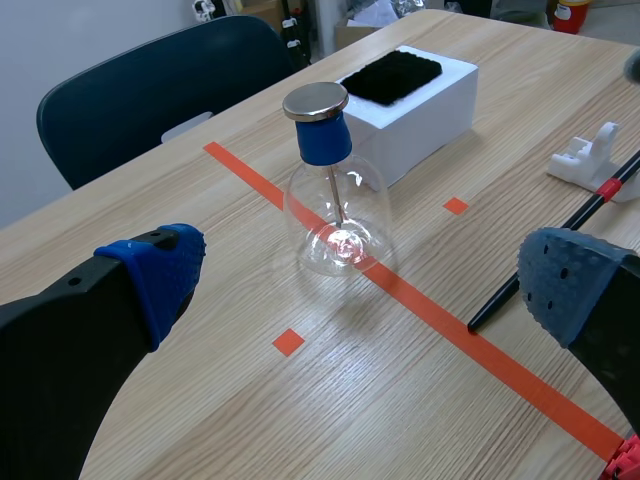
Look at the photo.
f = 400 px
- Determine the distance from the point at (282, 204) to the point at (496, 335). I need it in inches.
- 10.0 inches or so.
- Quick one: how much further out is the point at (426, 33) than the point at (282, 204), in inches?
- Close to 9.7 inches.
- Depth check: is the point at (40, 155) in front of the point at (409, 272) from the camera's point of view?
- no
- Find the distance between the point at (496, 335) and the camera. I need it in inches.
- I'd say 11.8 inches.
- distance from camera to the point at (364, 338), in inches?
- Close to 12.4 inches.
- Depth of the point at (455, 305) from the viewer, in inches?
- Maybe 12.7 inches.
